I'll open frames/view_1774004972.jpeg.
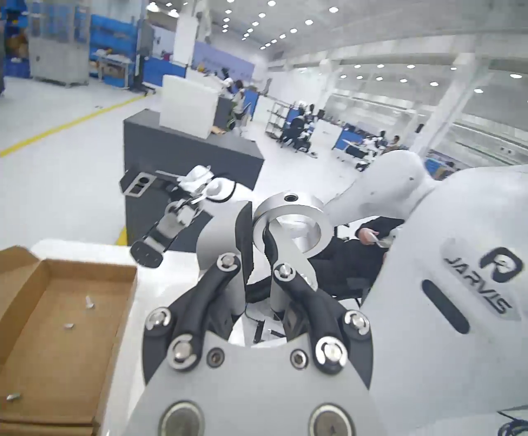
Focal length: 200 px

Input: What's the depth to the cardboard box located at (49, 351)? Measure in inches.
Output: I'd estimate 14.0 inches.
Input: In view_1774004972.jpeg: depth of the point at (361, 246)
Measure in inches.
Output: 45.5 inches, roughly.
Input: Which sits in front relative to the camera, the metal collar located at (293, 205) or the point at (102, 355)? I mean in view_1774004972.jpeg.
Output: The metal collar located at (293, 205) is nearer.
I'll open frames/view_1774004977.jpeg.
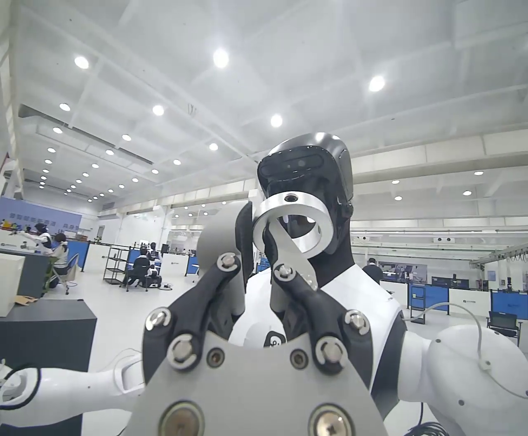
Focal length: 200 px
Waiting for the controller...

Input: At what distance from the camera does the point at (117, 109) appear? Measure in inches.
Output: It's roughly 176.9 inches from the lens.
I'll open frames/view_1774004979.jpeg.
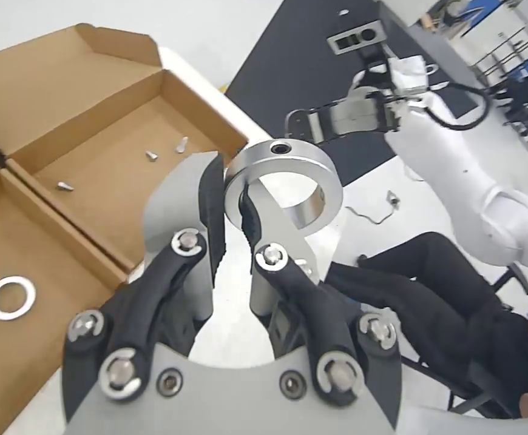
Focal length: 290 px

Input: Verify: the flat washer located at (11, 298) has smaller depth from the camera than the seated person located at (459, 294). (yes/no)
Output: yes
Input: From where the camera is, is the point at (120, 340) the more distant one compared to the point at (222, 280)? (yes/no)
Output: no
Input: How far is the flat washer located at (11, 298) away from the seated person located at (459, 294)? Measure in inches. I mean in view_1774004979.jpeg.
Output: Approximately 54.1 inches.
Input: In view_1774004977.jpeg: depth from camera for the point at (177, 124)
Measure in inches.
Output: Its depth is about 190.7 inches.
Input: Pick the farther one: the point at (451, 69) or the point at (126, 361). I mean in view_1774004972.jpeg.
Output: The more distant is the point at (451, 69).
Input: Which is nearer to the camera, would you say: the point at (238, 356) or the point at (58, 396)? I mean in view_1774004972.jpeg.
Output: The point at (238, 356) is nearer the lens.
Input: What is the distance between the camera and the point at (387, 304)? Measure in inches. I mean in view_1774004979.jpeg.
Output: Estimated at 44.6 inches.
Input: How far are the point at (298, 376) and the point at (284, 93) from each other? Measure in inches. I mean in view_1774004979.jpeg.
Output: Around 49.3 inches, point to point.
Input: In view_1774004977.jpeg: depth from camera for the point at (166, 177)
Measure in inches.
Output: The camera is 288.4 inches from the point at (166, 177).
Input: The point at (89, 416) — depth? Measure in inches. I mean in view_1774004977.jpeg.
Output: It's roughly 49.4 inches from the lens.
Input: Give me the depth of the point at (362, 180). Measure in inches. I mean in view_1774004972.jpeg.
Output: The point at (362, 180) sits about 16.6 inches away.
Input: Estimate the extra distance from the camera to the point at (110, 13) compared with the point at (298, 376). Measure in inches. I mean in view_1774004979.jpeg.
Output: Estimated 55.3 inches.
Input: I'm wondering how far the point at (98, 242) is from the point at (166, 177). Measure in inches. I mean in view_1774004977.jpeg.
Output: Around 123.4 inches.
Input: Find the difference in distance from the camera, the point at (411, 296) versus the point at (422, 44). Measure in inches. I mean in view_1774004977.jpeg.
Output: The point at (411, 296) is farther by 110.1 inches.
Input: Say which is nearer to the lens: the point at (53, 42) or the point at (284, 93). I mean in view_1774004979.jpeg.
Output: The point at (53, 42), it seems.
